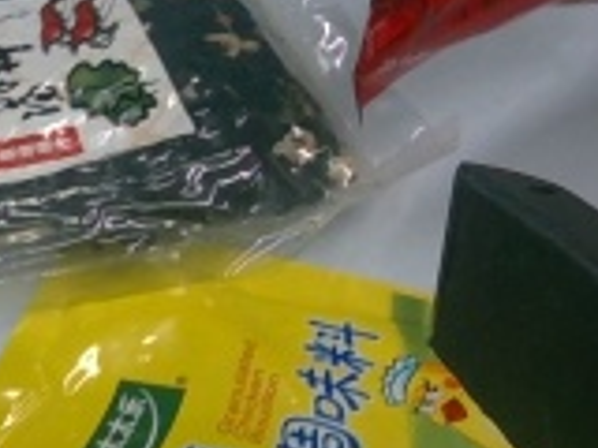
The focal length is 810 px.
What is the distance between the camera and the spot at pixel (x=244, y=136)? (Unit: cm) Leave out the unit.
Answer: 26.1
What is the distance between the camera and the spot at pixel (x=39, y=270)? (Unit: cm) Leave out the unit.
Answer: 22.7
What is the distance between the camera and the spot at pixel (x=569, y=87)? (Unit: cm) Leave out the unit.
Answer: 34.6
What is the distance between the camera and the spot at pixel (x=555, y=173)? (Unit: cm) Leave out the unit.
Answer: 30.9
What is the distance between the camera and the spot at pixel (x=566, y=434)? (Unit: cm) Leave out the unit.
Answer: 9.0
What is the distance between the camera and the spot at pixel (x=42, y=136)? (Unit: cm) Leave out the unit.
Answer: 25.1
